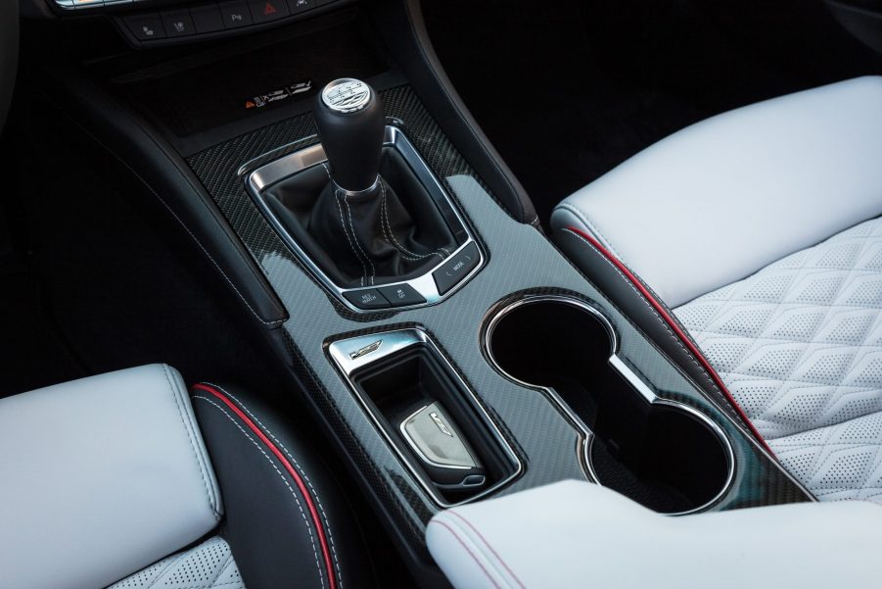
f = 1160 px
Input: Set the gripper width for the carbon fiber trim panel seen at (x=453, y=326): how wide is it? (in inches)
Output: Approx. 7.1 in
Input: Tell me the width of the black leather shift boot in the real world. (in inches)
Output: Approx. 4.9 in
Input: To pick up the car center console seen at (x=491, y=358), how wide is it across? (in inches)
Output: Approx. 7.7 in
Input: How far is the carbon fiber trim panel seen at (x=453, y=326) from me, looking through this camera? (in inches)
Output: Approx. 28.2 in
